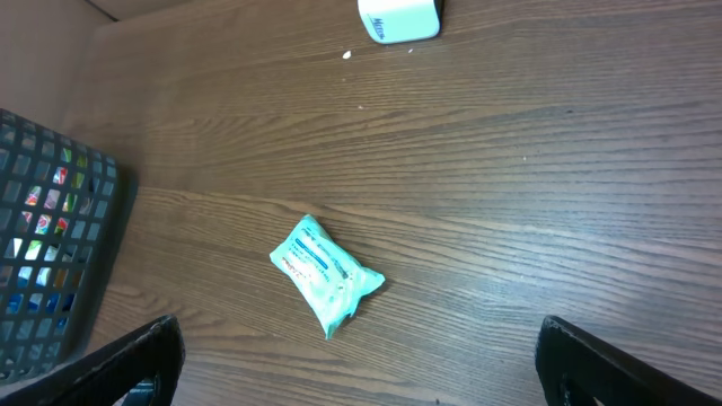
Estimate the real-world distance between the spot at (514, 334) and the spot at (624, 343). (Unit: cm)
=> Approximately 8.0 centimeters.
Would you say the spot at (464, 46) lies more than 60 centimeters from where the camera is? (Y/N)
=> N.
Nearer to camera: the spot at (686, 105), or the spot at (598, 29)?
=> The spot at (686, 105).
How far is the spot at (487, 209) to the spot at (598, 29), in cm?
=> Approximately 20.4 centimeters.
How much is the distance from the spot at (464, 46) to the spot at (586, 235), in cm?
=> Approximately 23.9 centimeters.
I'd like the distance from the camera to the spot at (586, 235). (Unit: cm)
=> Approximately 31.3 centimeters.
